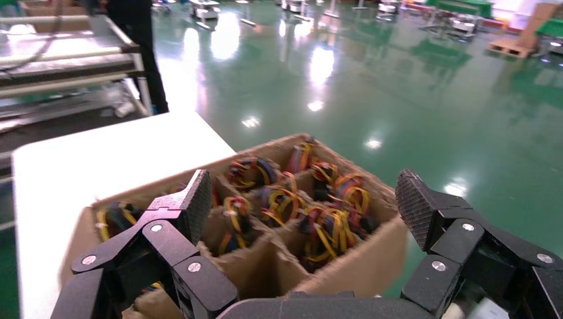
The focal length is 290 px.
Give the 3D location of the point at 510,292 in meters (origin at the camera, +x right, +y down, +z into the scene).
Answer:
(0.072, 0.041, 0.091)

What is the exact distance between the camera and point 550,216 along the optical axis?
1.802 m

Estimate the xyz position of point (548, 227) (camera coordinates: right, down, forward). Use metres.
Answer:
(1.594, 0.389, 1.724)

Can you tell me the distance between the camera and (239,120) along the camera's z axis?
8.439ft

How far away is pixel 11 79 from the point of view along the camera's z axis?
110.8cm

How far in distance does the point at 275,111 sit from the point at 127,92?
1296 mm

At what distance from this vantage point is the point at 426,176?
6.795ft

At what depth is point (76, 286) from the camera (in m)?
0.076

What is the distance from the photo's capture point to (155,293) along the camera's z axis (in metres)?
0.317

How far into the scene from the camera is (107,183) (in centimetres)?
81.4

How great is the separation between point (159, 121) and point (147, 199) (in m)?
0.739

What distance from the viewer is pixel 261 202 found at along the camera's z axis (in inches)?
17.55

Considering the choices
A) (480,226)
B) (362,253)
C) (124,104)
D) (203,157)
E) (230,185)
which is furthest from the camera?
(124,104)

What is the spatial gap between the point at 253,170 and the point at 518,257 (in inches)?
17.19

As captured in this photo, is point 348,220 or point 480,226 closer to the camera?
point 480,226

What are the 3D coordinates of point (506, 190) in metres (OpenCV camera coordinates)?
(1.542, 0.190, 1.979)

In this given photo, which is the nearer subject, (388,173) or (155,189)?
(155,189)

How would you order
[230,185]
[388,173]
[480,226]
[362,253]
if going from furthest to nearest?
[388,173] → [230,185] → [362,253] → [480,226]

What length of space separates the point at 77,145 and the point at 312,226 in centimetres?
89.3

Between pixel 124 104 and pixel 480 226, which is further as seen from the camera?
pixel 124 104

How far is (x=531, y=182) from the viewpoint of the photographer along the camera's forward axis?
2072 mm

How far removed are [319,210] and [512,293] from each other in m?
0.341

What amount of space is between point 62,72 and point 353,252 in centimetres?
139.6
